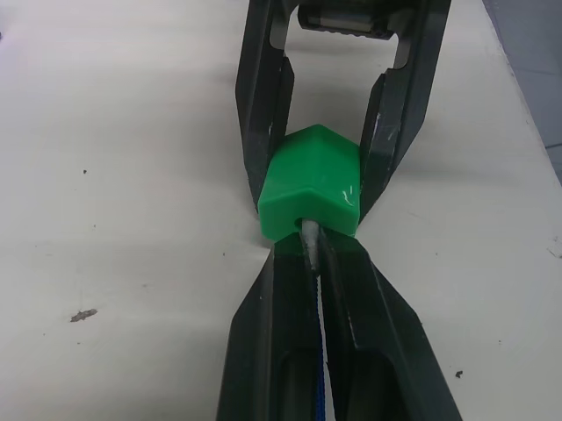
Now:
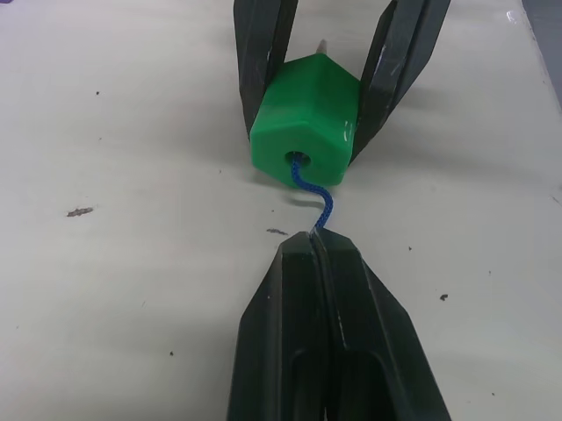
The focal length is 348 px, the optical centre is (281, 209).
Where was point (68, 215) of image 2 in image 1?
[72, 320]
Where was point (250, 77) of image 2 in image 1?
[254, 154]
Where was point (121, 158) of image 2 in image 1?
[119, 243]
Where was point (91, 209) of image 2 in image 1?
[96, 310]
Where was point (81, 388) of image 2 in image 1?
out of view
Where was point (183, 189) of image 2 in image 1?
[192, 273]
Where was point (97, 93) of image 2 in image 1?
[82, 169]
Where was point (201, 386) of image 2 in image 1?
out of view
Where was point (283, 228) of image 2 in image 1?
hidden
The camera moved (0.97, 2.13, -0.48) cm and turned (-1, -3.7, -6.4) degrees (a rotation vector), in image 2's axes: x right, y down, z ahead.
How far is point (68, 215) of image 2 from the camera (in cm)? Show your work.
Match in image 1: (72, 320)
Lens distortion: small
With the camera's turn undone = (72, 320) rotated by (1, 3.7, 6.4) degrees = (92, 288)
Disparity in y = 288 - 215 = 73 px
Pixels from centre = 288 - 209 = 79 px
Depth = (focal length × move down - pixels from centre × move ahead) / disparity = (348 × 2.13 - 79 × (-0.48)) / 73 = (741.24 - (-37.92)) / 73 = 779.16 / 73 = 10.7 cm
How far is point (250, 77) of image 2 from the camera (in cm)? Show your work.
Match in image 1: (254, 154)
Lens distortion: small
With the camera's turn undone = (254, 154) rotated by (1, 3.7, 6.4) degrees = (283, 146)
Disparity in y = 146 - 77 = 69 px
Pixels from centre = 146 - 209 = -63 px
Depth = (focal length × move down - pixels from centre × move ahead) / disparity = (348 × 2.13 - (-63) × (-0.48)) / 69 = (741.24 - 30.24) / 69 = 711 / 69 = 10.3 cm
